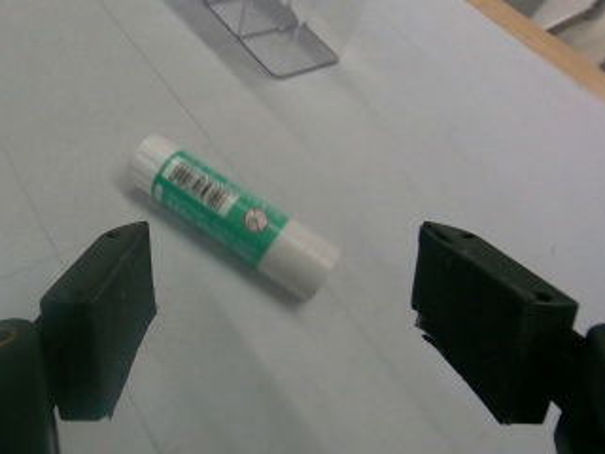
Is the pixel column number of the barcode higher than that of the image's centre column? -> no
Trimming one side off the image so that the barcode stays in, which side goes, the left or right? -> right
